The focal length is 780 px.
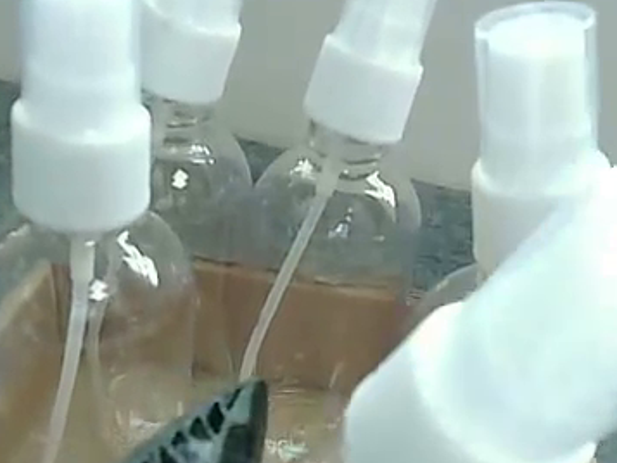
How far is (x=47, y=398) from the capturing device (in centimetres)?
16.3

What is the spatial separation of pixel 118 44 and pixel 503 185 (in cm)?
6.6

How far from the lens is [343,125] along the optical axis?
0.577ft

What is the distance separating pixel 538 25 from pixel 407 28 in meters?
0.049

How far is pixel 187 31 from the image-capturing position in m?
0.171

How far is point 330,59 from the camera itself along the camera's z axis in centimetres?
17.0

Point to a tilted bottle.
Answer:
(550, 353)

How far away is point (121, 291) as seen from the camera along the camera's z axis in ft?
0.497

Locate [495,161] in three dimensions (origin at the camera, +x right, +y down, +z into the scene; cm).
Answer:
(3.0, -1.1, 12.4)

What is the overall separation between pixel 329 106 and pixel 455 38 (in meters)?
0.213

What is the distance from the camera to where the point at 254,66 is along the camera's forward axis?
0.401 meters

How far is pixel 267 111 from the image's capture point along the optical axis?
41.1 centimetres

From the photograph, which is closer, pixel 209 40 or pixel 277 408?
pixel 209 40

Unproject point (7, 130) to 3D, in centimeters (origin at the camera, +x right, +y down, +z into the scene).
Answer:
(-14.9, -5.0, 39.7)

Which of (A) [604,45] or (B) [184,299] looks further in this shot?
(A) [604,45]

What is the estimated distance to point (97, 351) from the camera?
15.7 centimetres

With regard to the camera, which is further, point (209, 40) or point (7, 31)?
point (7, 31)

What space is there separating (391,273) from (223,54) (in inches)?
2.98
